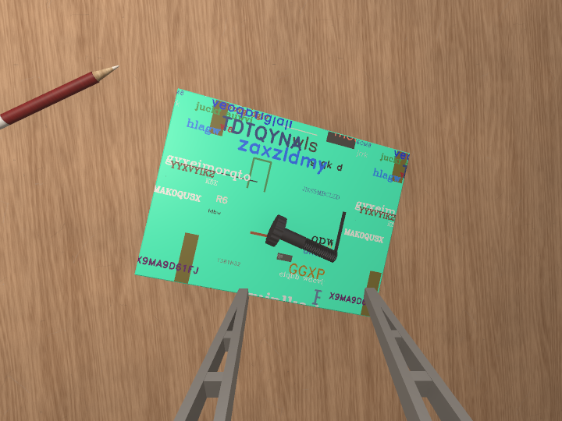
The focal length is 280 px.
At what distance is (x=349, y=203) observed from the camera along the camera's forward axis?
234mm

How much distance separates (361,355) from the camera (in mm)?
261

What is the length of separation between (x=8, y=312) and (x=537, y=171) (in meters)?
0.489

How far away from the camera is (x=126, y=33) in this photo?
8.85 inches

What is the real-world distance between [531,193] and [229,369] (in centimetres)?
33.8

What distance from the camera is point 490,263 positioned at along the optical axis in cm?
27.9

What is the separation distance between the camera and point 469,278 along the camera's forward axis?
276 mm

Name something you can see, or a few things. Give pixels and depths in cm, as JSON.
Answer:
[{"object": "pen", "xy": [53, 97], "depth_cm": 21.1}, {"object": "box", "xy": [260, 180], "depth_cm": 22.3}, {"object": "bolt", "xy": [297, 240], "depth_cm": 21.1}]

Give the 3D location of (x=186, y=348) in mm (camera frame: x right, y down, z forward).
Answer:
(-79, 116, 238)

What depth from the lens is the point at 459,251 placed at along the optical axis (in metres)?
0.274

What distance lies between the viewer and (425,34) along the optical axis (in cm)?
26.3

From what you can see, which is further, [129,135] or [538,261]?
[538,261]

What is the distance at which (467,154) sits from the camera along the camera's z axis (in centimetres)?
27.2

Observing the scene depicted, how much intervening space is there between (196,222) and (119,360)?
132mm

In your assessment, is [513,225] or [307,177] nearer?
[307,177]

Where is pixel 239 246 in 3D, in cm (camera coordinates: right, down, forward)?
(-3.3, 2.9, 22.2)

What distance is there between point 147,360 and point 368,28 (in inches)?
13.64

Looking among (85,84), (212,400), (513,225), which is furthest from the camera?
(513,225)
